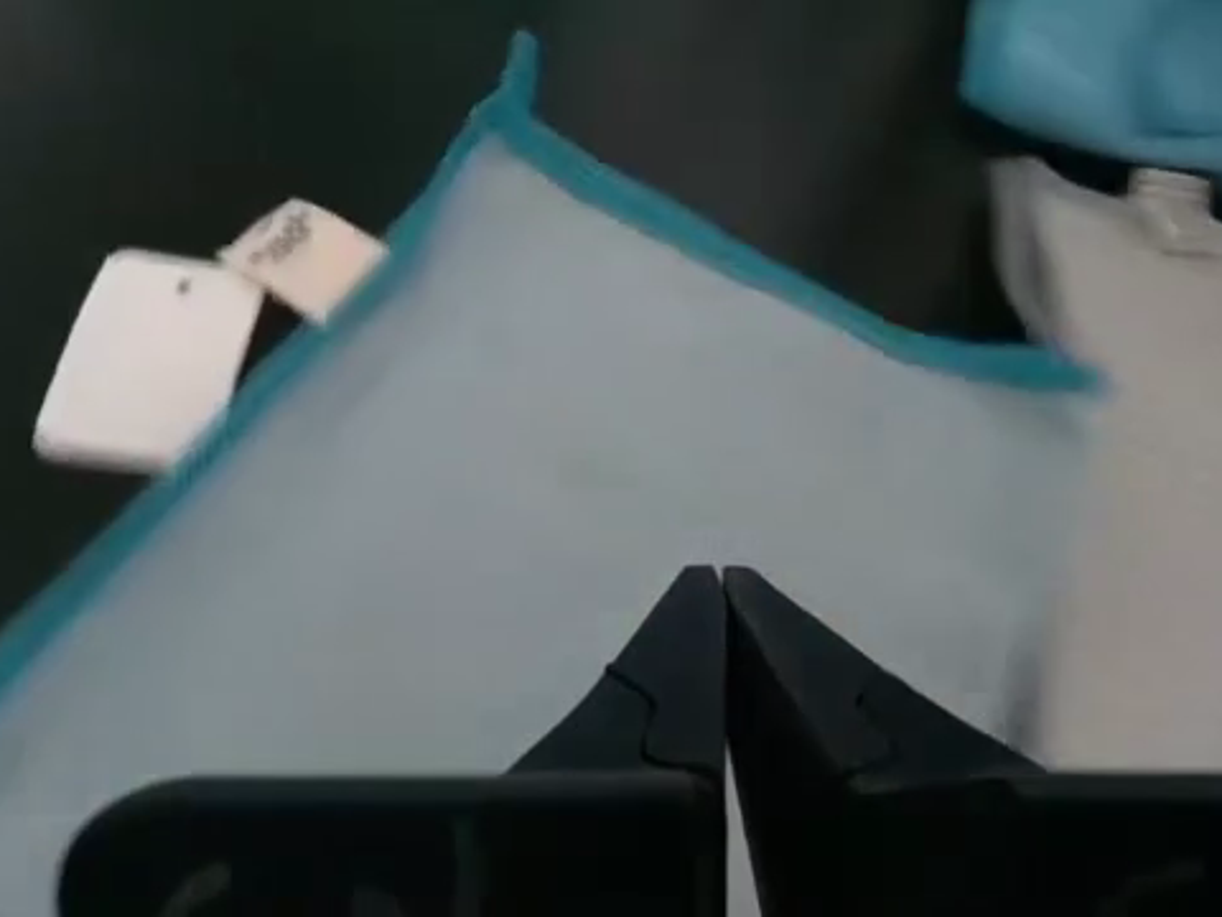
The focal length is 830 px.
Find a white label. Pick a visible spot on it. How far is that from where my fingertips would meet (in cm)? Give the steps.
Where the fingertips would meet: pixel (722, 611), depth ≈ 11.0 cm
White label: pixel (143, 380), depth ≈ 17.5 cm
Ahead = object depth - fingertip depth = 17.5 - 11.0 = 6.5 cm
Right of the fingertips ≈ -11.8 cm
Down from the fingertips ≈ -3.8 cm
Total distance = √(ahead² + right² + down²) = √(6.5² + (-11.8)² + (-3.8)²) = 14.0 cm
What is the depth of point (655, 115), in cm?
24.4
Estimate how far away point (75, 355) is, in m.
0.175
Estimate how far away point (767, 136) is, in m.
0.249
